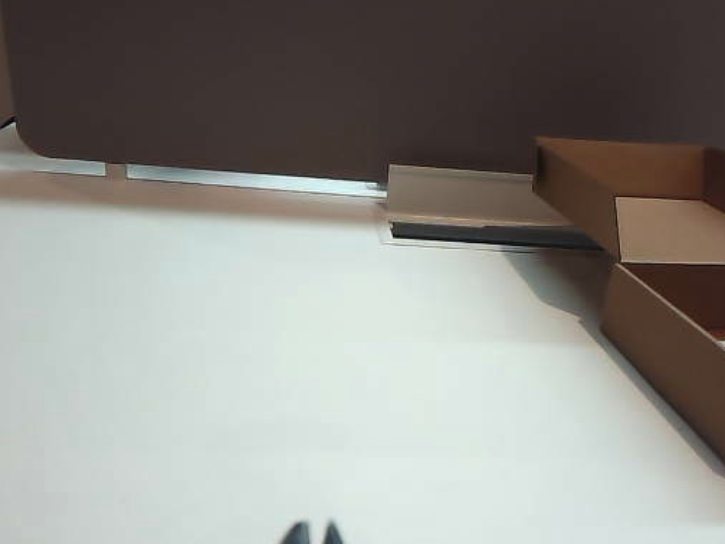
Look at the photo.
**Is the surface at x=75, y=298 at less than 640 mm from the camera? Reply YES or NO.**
YES

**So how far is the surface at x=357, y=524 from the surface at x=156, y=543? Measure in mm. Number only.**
95

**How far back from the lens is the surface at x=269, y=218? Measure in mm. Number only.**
706

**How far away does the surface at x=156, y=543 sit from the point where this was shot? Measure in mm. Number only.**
303

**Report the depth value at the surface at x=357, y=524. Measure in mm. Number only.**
322

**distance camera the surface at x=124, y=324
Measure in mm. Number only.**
480

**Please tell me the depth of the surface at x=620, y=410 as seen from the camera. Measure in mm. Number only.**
432

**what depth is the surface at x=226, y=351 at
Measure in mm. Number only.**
458

